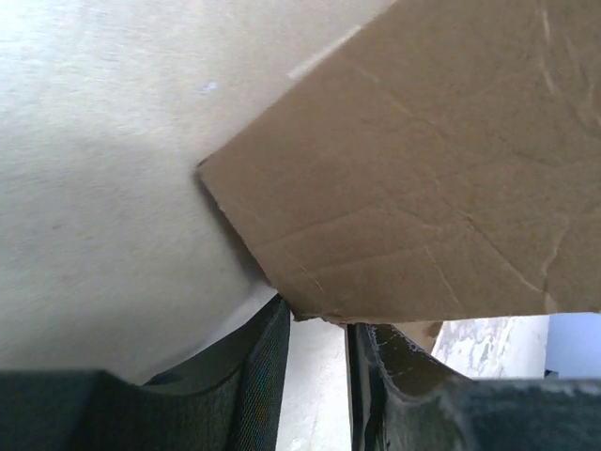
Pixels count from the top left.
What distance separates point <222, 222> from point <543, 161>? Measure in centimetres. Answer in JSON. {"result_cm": 10.9}
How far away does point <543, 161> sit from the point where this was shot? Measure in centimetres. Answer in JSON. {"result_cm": 6.1}
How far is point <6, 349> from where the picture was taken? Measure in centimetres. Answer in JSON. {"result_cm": 10.5}
